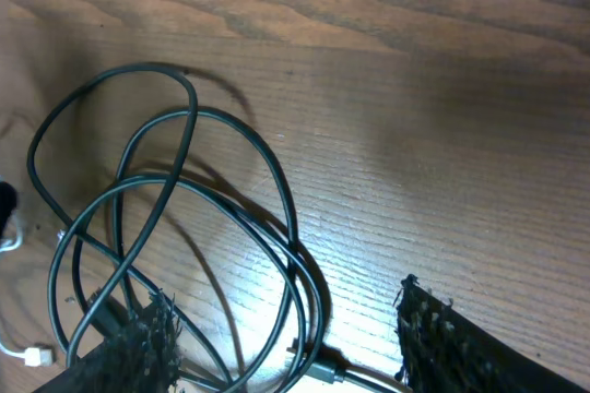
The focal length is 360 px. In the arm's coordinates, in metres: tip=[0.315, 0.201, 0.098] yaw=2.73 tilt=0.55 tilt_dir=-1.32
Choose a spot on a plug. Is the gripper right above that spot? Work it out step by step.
Plug: at (36, 355)
Where the gripper would land: (344, 257)
Error right in the picture ≈ -0.254 m
Error up in the picture ≈ -0.099 m
Picture right, in the arm's axes = (cos(yaw), sin(yaw)) = (cos(2.73), sin(2.73)) = (-0.916, 0.400)
Picture up, in the arm's axes = (-sin(yaw), cos(yaw)) = (-0.400, -0.916)
Move = error right * picture right + error up * picture up = -0.254 * (-0.916, 0.400) + (-0.099) * (-0.400, -0.916) = (0.272, -0.011) m
Goal = tip + move = (0.315, 0.201) + (0.272, -0.011) = (0.587, 0.190) m
Distance to move = sqrt(0.272^2 + (-0.011)^2) = 0.272 m
Lined up (within 0.02 m)? 0.272 >= 0.02, so no
